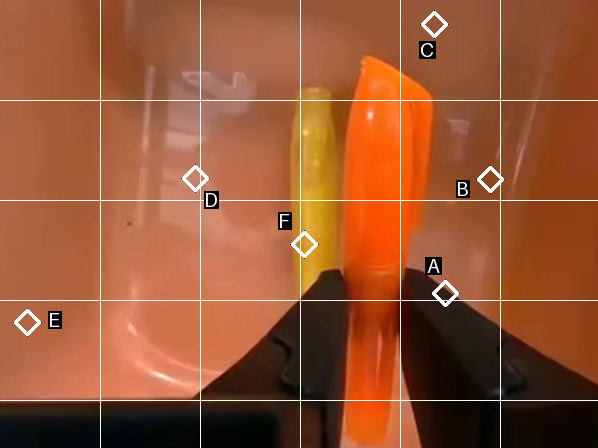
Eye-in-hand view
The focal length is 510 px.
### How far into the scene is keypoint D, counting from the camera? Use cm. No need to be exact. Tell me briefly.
Roughly 15 cm from the viewpoint.

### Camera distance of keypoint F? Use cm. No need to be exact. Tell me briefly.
About 14 cm from the camera.

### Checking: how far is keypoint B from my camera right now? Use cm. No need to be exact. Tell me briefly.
About 14 cm from the camera.

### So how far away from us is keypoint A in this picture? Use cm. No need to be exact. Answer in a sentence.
I'd estimate 9 cm.

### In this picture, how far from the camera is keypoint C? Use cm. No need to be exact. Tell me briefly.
13 cm.

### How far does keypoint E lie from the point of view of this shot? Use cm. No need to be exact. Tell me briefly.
13 cm from the camera.

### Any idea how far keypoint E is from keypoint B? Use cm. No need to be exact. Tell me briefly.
Straight line: 13 cm.

